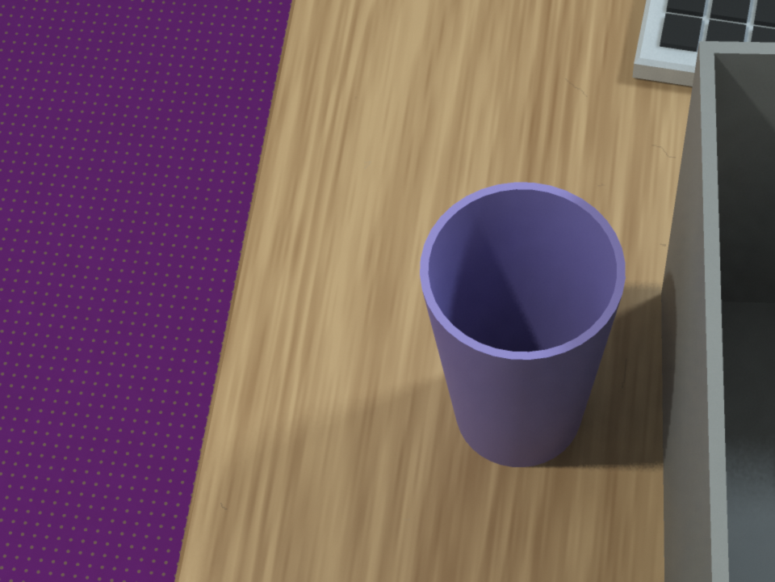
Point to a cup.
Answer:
[521, 300]

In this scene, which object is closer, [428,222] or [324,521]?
[324,521]

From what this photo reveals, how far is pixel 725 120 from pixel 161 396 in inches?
39.85

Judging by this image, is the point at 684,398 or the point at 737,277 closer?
the point at 684,398

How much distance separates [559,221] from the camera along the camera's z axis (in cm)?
71.5

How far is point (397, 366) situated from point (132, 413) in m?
0.87

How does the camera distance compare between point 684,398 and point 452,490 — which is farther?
point 452,490

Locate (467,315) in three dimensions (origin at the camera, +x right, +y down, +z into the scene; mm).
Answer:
(31, 9, 755)

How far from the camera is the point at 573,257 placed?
72.6cm

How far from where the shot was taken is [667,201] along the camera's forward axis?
32.68 inches

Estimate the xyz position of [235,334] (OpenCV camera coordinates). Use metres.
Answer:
(-0.062, 0.018, 0.808)

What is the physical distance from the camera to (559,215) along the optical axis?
712 millimetres

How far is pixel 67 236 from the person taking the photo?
68.01 inches

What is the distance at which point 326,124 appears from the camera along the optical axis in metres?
0.86

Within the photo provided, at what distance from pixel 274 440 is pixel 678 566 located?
0.18 m

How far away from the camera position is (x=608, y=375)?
0.79 metres

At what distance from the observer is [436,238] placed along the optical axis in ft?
2.29

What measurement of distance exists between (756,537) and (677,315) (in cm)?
9.6
